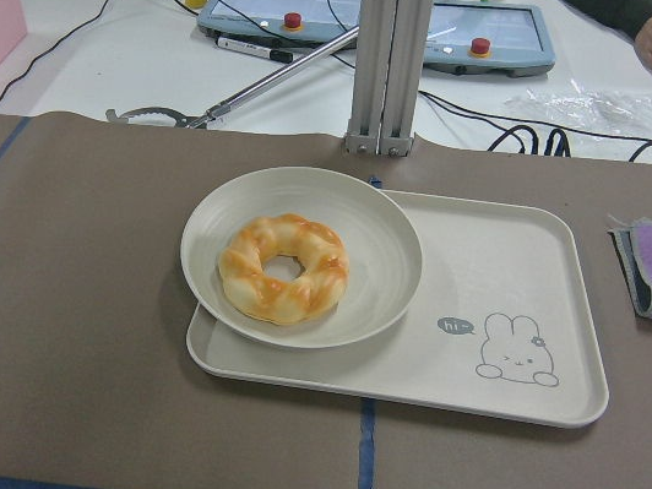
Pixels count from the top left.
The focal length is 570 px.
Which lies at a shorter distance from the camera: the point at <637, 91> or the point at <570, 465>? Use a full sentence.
Between the point at <637, 91> and the point at <570, 465>, the one that comes first in depth is the point at <570, 465>.
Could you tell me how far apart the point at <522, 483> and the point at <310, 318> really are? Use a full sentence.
A string stretched from the point at <522, 483> to the point at <310, 318> would measure 7.1 in.
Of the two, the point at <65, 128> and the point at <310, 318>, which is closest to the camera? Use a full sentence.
Checking the point at <65, 128> against the point at <310, 318>, the one with less depth is the point at <310, 318>.
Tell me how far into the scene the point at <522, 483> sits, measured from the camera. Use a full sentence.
The camera is separated from the point at <522, 483> by 14.6 in.
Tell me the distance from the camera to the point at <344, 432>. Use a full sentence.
The z-distance from the camera to the point at <344, 432> is 15.4 in.
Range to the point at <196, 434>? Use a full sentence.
In this image, the depth of the point at <196, 434> is roughly 15.2 in.
